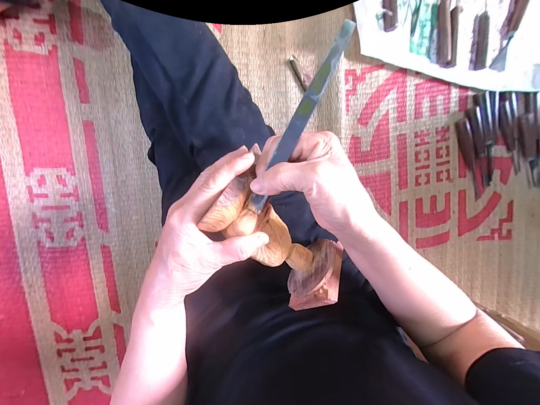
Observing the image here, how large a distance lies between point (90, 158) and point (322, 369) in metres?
0.484

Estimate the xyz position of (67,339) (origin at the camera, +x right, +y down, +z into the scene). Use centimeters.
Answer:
(-38.8, 26.1, 44.1)

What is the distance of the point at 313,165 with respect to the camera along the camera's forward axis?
0.183 meters

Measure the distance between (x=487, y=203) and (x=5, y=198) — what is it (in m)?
0.952

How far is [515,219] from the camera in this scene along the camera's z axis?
0.520m

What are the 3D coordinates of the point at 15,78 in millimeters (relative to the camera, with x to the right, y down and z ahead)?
(-423, -205, 383)

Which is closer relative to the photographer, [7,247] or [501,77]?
[7,247]

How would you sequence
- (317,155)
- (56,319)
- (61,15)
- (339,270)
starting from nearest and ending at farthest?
(317,155) → (339,270) → (61,15) → (56,319)

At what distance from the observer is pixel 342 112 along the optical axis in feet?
1.442

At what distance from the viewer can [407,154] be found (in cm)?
48.2

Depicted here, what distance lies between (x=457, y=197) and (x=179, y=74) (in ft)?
1.912

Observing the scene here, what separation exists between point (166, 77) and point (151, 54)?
3.2 centimetres

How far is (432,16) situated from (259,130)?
1.462 ft

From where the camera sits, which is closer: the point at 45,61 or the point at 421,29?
the point at 45,61

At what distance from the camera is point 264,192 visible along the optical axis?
200mm

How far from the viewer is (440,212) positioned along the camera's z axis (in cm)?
50.4

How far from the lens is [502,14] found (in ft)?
1.469

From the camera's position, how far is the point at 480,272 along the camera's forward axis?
53.1 centimetres

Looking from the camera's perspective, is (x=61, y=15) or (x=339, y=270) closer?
(x=339, y=270)

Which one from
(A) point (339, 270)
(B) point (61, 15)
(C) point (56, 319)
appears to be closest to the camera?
(A) point (339, 270)

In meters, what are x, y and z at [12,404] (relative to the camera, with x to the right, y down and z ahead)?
(-0.488, 0.382, 0.435)

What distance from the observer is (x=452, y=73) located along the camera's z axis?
1.507 ft

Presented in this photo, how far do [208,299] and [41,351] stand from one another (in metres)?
0.384
